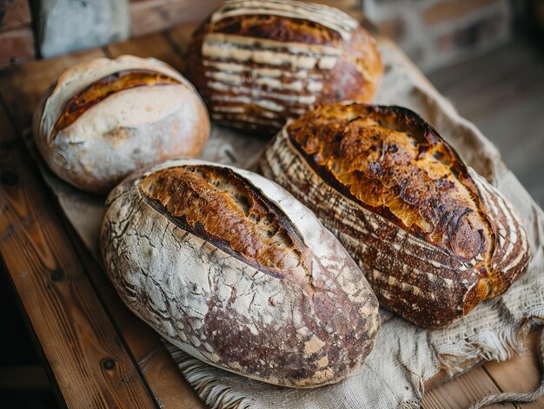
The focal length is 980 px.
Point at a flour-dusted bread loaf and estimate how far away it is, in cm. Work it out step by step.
Pixel: (237, 273)
Opposite edges: (109, 195), (368, 352)
Size in the image = √((368 − 109)² + (352 − 195)²) = 303 px
Real size ≈ 24.0 cm
Distance from the camera = focal length × real size ÷ size in the image = 980 × 24.0 ÷ 303 = 77.6 cm
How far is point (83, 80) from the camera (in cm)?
89.7
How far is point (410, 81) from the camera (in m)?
1.039
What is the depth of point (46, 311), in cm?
84.7
